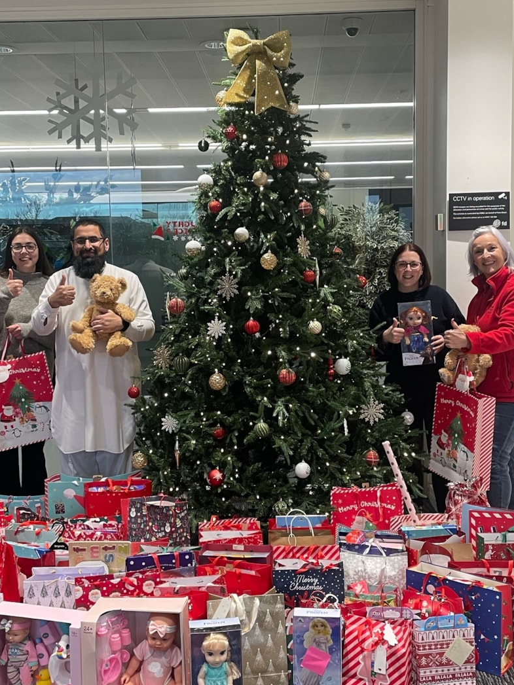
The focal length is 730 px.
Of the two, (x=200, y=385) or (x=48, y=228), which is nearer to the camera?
(x=200, y=385)

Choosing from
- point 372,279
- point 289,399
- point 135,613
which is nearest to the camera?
point 135,613

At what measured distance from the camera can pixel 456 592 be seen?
103 inches

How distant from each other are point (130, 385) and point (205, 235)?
32.0 inches

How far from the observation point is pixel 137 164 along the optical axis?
4495mm

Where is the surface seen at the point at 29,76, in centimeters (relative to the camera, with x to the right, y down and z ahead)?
(-141, -165, 452)

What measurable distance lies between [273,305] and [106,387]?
895 mm

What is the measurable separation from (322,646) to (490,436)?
140 centimetres

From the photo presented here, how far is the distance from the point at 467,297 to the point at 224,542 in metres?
2.12

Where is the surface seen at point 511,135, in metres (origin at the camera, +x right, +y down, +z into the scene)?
(1.52, -1.24, 4.33)

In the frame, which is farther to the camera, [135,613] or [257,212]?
[257,212]

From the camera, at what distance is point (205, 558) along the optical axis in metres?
2.85

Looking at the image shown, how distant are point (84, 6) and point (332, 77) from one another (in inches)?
62.2

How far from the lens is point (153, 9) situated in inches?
175

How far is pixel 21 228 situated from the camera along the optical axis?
3876 millimetres

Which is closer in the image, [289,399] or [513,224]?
[289,399]

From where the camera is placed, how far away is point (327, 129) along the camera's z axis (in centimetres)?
445

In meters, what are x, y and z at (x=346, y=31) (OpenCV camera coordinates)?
(0.55, -1.91, 4.45)

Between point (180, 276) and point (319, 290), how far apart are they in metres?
0.68

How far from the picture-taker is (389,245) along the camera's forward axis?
4.45 m

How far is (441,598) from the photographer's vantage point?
2.63 metres

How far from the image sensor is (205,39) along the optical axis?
4489 mm

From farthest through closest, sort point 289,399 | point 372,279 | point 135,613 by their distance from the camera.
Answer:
point 372,279
point 289,399
point 135,613
